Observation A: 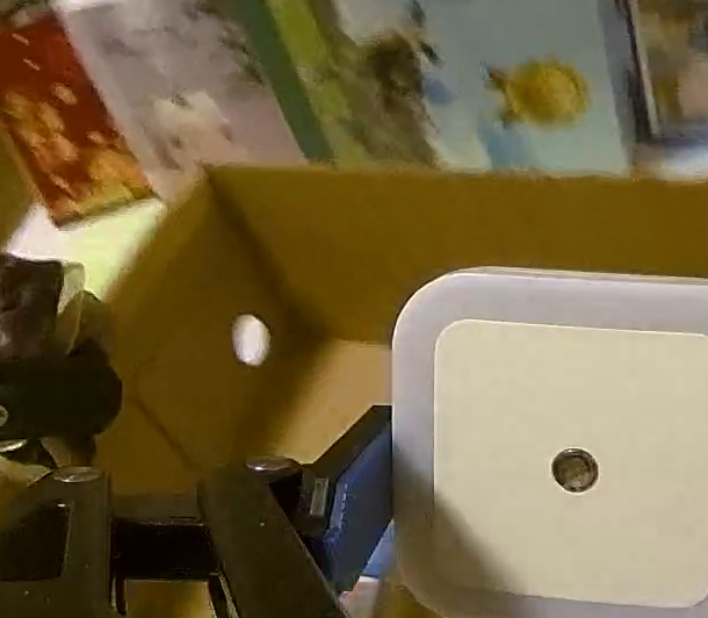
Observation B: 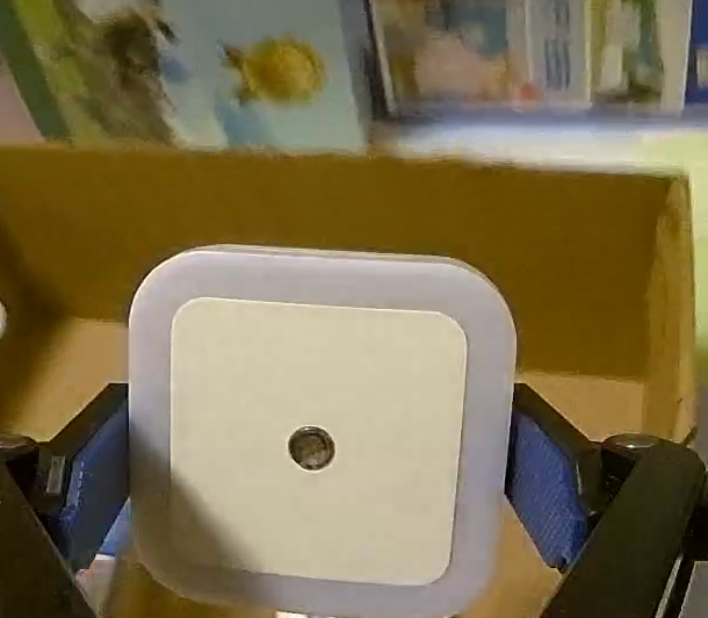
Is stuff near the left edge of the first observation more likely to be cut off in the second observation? yes
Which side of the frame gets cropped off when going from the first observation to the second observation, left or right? left
